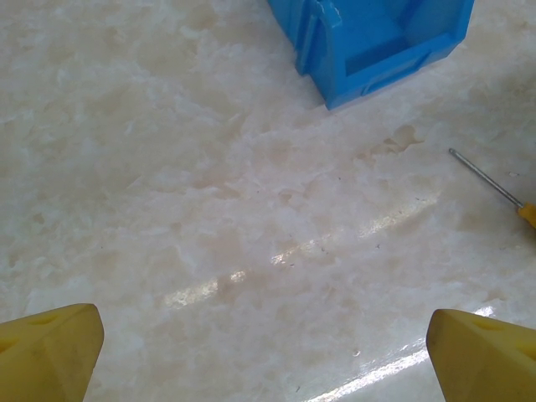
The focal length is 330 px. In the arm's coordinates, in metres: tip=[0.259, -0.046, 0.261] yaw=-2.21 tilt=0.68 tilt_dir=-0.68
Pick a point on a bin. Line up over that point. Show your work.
Bin: pixel (377, 43)
Going straight down, the gripper lands at: (255, 290)
Offset right in the image ~ 0.142 m
Offset up in the image ~ 0.287 m
Image right, in the arm's axes = (cos(yaw), sin(yaw)) = (cos(-2.21), sin(-2.21)) = (-0.597, -0.803)
Image up, in the arm's axes = (-sin(yaw), cos(yaw)) = (0.803, -0.597)
Move = offset right * image right + offset up * image up = 0.142 * (-0.597, -0.803) + 0.287 * (0.803, -0.597) = (0.146, -0.285) m
Goal = tip + move = (0.259, -0.046) + (0.146, -0.285) = (0.405, -0.331) m
Length of the move = sqrt(0.146**2 + (-0.285)**2) = 0.320 m
Lined up to begin with (within 0.02 m)? 0.320 >= 0.02, so no
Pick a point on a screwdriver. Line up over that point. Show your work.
Screwdriver: pixel (490, 181)
Going straight down, the gripper lands at: (255, 290)
Offset right in the image ~ 0.260 m
Offset up in the image ~ 0.120 m
Image right, in the arm's axes = (cos(yaw), sin(yaw)) = (cos(-2.21), sin(-2.21)) = (-0.597, -0.803)
Image up, in the arm's axes = (-sin(yaw), cos(yaw)) = (0.803, -0.597)
Move = offset right * image right + offset up * image up = 0.260 * (-0.597, -0.803) + 0.120 * (0.803, -0.597) = (-0.059, -0.280) m
Goal = tip + move = (0.259, -0.046) + (-0.059, -0.280) = (0.200, -0.326) m
Length of the move = sqrt((-0.059)**2 + (-0.280)**2) = 0.286 m
Lined up to begin with (within 0.02 m)? 0.286 >= 0.02, so no
